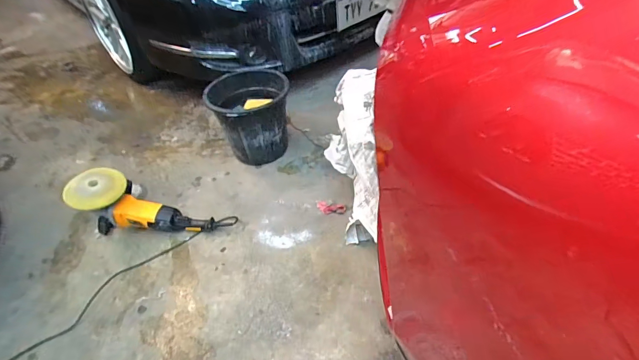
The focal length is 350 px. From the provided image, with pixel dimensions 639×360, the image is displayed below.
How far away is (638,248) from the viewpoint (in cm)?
32.4

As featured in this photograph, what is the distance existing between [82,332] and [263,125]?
815 millimetres

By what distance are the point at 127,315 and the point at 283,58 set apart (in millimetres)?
1154

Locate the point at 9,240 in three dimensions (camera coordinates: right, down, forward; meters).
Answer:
(-1.093, 0.212, 1.235)

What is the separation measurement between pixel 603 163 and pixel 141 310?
108.6 centimetres

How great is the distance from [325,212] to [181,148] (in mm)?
729

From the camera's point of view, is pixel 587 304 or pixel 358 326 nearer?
pixel 587 304

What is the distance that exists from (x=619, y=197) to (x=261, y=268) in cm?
89.3

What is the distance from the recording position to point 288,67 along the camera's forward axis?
5.235 feet

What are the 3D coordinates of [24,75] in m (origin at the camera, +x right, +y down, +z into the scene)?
(-1.823, -0.645, 2.160)

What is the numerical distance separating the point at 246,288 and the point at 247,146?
1.761 feet

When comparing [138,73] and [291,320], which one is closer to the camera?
[291,320]

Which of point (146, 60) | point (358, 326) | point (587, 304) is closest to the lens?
point (587, 304)

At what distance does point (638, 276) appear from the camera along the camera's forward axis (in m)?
0.325

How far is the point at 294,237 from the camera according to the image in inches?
44.41

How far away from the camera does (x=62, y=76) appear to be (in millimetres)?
2343

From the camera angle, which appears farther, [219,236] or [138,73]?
[138,73]

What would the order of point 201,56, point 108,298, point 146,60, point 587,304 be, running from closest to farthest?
point 587,304 < point 108,298 < point 201,56 < point 146,60

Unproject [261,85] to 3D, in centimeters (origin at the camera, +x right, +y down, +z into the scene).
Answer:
(-22.8, -37.2, 138.5)

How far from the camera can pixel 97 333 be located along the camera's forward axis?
37.48 inches

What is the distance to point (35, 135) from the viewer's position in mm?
1792

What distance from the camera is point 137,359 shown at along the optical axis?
0.885 meters

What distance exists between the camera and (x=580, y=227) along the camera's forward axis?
14.20 inches
